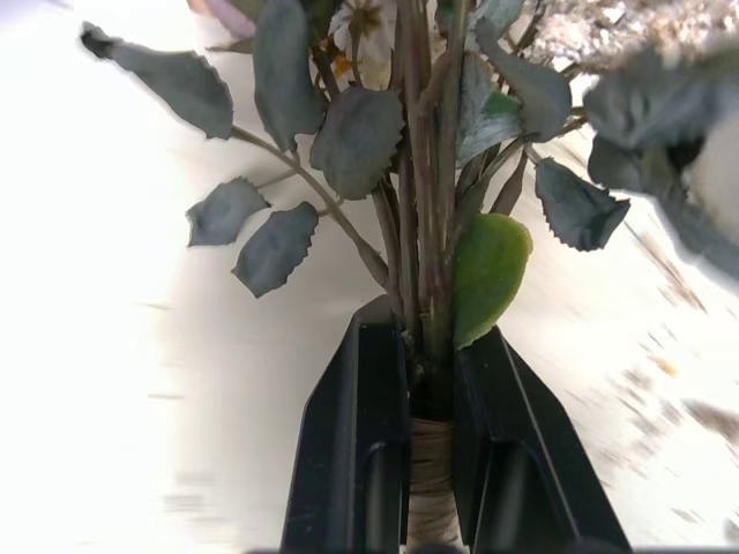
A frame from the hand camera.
What distance separates the point at (644,501) from the camera? [m] No need to be exact.

Depth: 0.12 m.

How much distance separates the camera from the point at (427,99)? [m] No need to be exact.

0.08 m.

Compare the point at (75,347) with the point at (495,251): which one is closer to the camera?

Going with the point at (495,251).

What's the distance from my viewpoint to the point at (213,405)? [m] No need to be exact.

0.12 m or so.

